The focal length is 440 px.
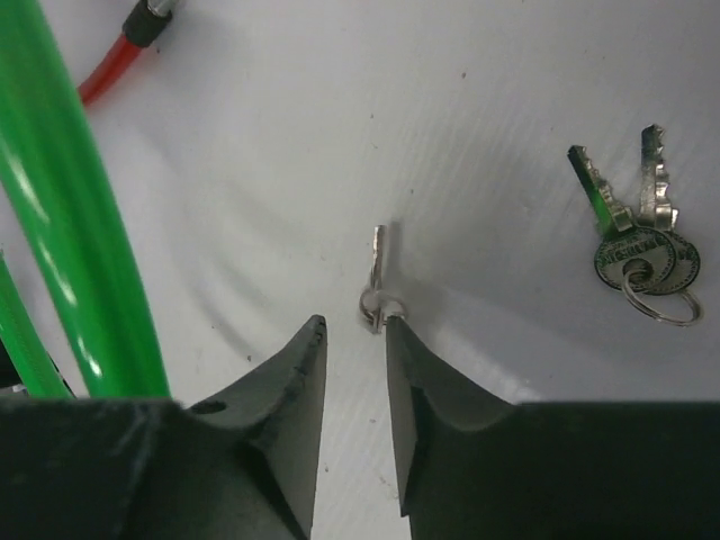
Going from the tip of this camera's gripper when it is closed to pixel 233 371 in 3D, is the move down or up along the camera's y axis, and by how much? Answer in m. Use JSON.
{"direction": "down", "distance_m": 0.040}

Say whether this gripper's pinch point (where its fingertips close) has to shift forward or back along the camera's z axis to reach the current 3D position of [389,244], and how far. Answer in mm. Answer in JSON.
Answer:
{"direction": "forward", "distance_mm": 21}

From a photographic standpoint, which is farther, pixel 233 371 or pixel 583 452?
pixel 233 371

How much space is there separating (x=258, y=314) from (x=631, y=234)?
0.175 meters

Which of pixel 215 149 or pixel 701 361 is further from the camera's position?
pixel 215 149

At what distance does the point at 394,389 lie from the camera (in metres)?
0.121

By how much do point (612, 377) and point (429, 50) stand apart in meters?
0.119

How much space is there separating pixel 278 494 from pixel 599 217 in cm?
11.0

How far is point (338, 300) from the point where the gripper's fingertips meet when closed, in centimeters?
4.6

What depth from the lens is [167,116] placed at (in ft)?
0.836

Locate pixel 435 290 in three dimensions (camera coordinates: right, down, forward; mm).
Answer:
(27, 6, 162)

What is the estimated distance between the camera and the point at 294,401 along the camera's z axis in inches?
3.08

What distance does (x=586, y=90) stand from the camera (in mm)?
120

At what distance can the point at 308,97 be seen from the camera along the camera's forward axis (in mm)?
184

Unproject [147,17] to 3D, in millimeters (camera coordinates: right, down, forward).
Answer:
(-111, -133, 226)

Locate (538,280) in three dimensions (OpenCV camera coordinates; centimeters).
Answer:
(5.6, 0.2, 13.8)

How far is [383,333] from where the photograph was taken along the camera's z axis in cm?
18.1

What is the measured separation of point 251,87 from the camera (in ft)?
0.671

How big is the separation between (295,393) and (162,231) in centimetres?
23.6

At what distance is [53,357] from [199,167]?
1.202 ft

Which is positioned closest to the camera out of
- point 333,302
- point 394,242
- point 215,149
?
point 394,242

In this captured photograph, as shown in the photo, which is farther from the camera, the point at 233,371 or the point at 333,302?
the point at 233,371

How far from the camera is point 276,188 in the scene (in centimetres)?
20.6

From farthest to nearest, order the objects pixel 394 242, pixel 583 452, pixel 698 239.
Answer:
pixel 394 242
pixel 698 239
pixel 583 452

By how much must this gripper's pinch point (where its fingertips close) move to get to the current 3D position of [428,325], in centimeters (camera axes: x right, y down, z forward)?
(2.7, 0.2, 1.7)

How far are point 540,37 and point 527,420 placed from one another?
0.126 metres

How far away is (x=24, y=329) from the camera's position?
0.202 m
